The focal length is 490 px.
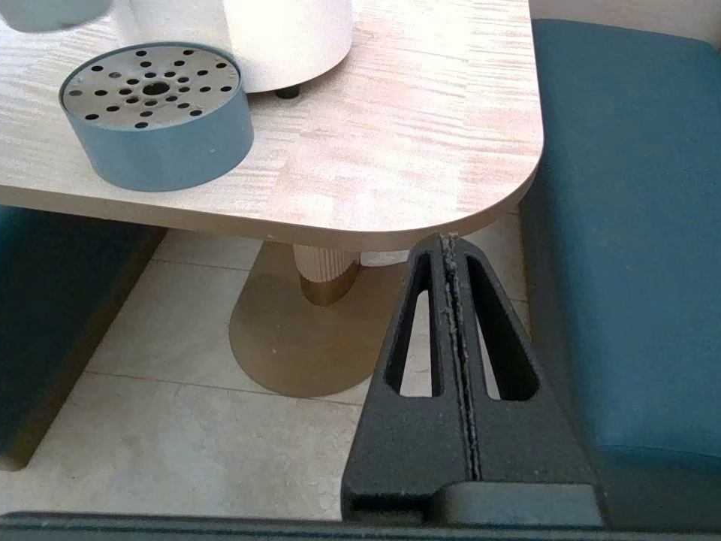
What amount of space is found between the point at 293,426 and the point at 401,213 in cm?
71.7

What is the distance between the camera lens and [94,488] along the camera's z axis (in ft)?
2.903

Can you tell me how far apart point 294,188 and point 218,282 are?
2.885 ft

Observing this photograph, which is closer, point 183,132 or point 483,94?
point 183,132

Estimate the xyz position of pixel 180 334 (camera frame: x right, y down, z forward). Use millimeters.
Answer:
(-389, 141, 1080)

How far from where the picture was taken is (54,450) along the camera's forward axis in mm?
934

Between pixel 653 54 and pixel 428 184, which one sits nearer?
pixel 428 184

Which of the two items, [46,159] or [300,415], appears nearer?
[46,159]

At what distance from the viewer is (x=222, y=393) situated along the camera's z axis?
98.3cm

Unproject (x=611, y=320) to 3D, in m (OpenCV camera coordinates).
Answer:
(0.338, 0.067, 0.618)

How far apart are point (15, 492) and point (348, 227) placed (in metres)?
0.941

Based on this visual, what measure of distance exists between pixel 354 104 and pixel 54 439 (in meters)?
0.910

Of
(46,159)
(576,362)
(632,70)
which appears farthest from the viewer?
(632,70)

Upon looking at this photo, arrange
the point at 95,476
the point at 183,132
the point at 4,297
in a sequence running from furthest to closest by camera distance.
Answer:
the point at 95,476 > the point at 4,297 > the point at 183,132

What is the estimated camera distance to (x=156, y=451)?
0.918m

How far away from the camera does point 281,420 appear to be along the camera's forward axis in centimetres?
93.8

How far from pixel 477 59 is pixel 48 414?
970 mm

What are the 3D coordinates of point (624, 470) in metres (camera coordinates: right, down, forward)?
(0.320, 0.243, 0.552)

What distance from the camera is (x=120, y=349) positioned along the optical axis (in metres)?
1.068

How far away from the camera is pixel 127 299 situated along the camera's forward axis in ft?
3.771

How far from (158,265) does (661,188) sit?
3.623 ft

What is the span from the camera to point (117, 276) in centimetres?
107.7

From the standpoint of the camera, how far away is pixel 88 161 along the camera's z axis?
363 millimetres
